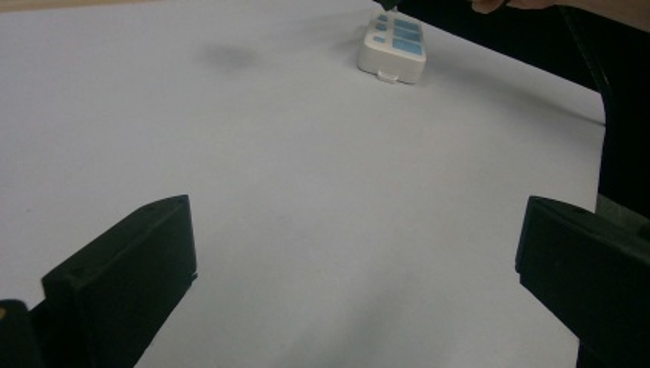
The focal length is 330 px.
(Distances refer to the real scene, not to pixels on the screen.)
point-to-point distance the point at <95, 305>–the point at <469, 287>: 18.5 cm
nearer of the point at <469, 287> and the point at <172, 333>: the point at <172, 333>
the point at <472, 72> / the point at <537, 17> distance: 19.4 cm
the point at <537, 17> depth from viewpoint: 52.1 cm
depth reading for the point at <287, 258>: 17.9 cm
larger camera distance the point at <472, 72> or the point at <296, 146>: the point at <472, 72>
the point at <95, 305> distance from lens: 5.4 cm
